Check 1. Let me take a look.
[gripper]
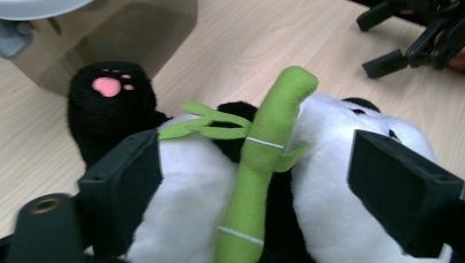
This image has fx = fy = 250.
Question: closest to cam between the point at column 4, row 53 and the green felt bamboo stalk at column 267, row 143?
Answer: The green felt bamboo stalk at column 267, row 143 sits closer.

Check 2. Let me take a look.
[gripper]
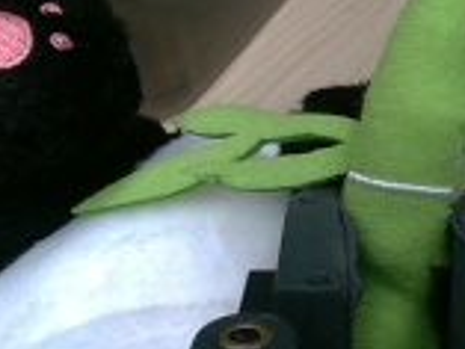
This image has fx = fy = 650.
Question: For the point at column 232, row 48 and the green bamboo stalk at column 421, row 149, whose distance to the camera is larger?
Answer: That's the point at column 232, row 48.

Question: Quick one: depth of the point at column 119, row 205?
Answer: Somewhere near 10.1cm.

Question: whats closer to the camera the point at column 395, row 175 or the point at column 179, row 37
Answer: Closer: the point at column 395, row 175

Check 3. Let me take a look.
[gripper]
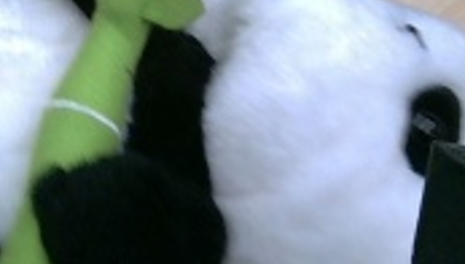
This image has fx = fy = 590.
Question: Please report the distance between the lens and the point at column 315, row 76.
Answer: Estimated at 15.4cm.

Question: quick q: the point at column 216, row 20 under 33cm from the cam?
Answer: Yes.

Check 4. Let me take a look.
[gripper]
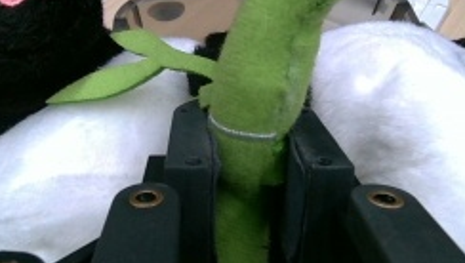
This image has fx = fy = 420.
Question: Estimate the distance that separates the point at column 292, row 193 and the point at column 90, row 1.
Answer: About 7.3cm.

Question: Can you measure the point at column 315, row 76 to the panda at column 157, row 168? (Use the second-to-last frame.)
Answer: I get 4.8cm.

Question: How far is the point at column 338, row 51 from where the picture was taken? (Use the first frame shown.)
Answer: The camera is 33.2cm from the point at column 338, row 51.

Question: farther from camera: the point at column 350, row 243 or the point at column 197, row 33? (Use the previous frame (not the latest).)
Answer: The point at column 197, row 33 is farther.

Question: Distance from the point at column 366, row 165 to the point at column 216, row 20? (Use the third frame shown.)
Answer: 6.0cm

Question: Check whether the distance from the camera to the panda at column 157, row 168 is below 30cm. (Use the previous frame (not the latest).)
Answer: Yes.

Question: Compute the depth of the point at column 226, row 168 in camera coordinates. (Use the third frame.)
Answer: The camera is 15.2cm from the point at column 226, row 168.

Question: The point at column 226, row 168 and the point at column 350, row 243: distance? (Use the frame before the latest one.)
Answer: Looks like 3.6cm.

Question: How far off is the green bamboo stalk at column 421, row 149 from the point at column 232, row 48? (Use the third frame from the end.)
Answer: They're about 23.4cm apart.

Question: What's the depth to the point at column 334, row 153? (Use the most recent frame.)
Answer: I'd say 8.2cm.

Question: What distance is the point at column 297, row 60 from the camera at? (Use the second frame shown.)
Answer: The point at column 297, row 60 sits about 31.3cm away.

